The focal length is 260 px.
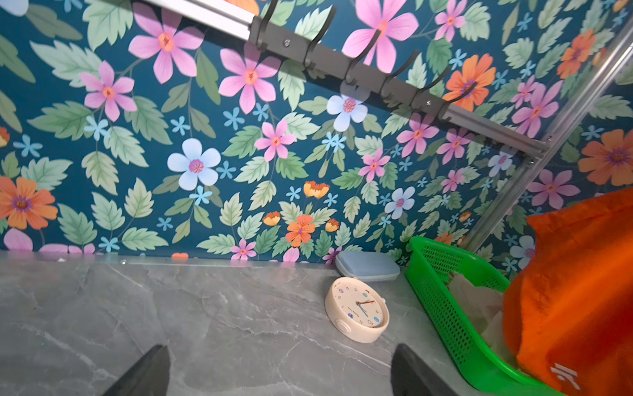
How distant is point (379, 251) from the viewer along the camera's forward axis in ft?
2.468

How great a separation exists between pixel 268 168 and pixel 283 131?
0.235ft

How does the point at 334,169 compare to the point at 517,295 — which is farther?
the point at 334,169

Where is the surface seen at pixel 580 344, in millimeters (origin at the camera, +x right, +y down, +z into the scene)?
(346, 182, 387)

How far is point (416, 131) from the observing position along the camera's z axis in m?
0.601

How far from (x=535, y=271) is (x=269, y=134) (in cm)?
44.7

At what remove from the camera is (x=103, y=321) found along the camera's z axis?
32.2 centimetres

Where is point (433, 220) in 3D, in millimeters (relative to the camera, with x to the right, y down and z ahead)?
(322, 62, 783)

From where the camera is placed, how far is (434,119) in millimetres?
603

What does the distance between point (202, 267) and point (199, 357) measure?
175 mm

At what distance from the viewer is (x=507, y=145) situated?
0.747 m

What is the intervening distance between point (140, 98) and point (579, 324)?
2.192 feet

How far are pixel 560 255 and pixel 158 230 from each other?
62.8cm

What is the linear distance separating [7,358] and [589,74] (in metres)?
1.172

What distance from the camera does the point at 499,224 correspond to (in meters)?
0.852

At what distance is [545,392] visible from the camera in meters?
0.493

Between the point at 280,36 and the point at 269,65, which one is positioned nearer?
the point at 280,36

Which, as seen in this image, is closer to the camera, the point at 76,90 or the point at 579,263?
the point at 76,90

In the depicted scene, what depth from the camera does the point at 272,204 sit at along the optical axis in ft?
1.767

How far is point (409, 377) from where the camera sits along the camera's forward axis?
8.2 cm

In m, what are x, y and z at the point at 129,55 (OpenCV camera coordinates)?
(-0.255, -0.181, 0.328)
